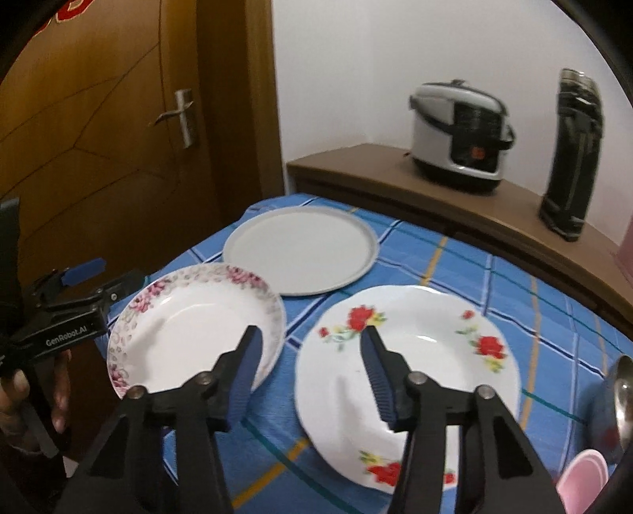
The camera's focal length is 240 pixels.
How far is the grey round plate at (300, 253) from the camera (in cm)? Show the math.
Physical size ≈ 19.8 cm
Opposite edges: (222, 257), (378, 245)
Apparent size = √((378 − 222)² + (257 − 245)²) = 156 px
Distance from the camera = focal length × physical size ÷ apparent size = 240 × 19.8 ÷ 156 = 30.5 cm
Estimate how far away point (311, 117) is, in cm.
50.1
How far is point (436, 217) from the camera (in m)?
0.356
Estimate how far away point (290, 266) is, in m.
0.285
